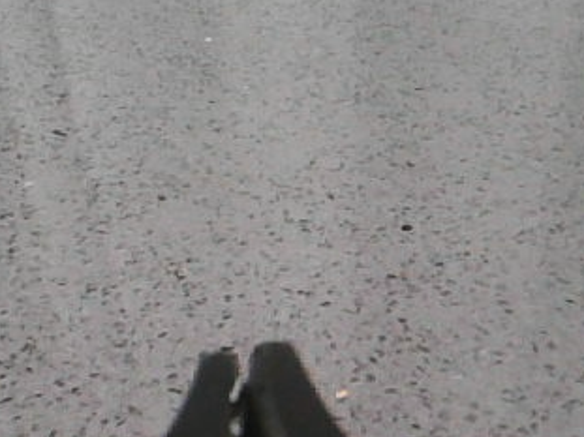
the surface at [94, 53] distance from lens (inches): 14.7
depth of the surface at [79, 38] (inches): 15.3
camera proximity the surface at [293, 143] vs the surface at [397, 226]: surface at [397, 226]
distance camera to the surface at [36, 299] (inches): 9.4
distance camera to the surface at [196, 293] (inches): 9.6
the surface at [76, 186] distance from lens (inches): 11.3
